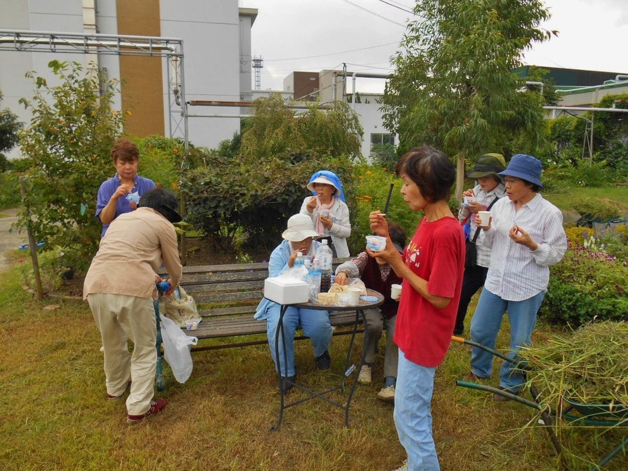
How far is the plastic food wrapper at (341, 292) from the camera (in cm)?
307.8
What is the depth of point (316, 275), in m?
3.22
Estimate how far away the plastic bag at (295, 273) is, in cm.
319.1
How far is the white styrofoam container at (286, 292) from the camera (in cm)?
293.4
